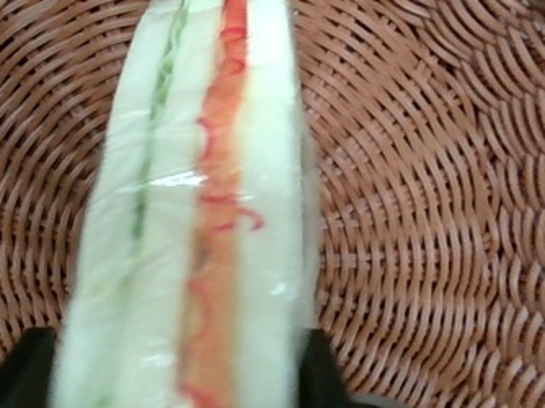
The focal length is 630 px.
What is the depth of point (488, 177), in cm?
22.5
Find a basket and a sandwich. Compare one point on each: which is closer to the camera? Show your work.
Basket: pixel (482, 146), depth ≈ 22.0 cm
Sandwich: pixel (191, 260), depth ≈ 14.1 cm
Compare the depths: 14.1 < 22.0
Closer: sandwich
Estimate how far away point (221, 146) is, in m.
0.15
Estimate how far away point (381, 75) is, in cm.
21.8
